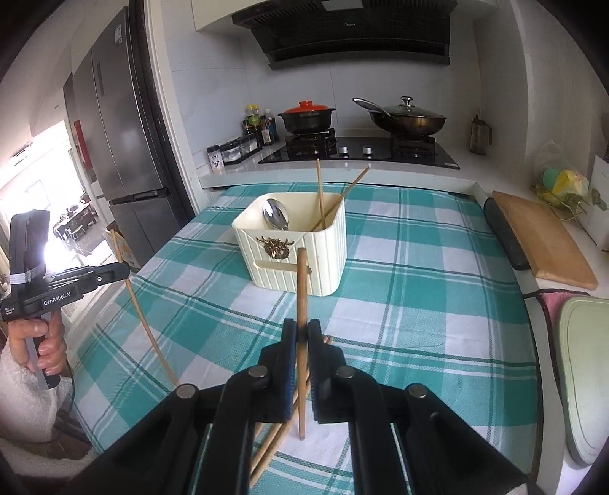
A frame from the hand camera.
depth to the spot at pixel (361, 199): 0.62 m.
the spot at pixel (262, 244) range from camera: 0.34 m.
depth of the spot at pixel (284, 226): 0.44 m.
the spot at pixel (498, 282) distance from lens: 0.32 m.
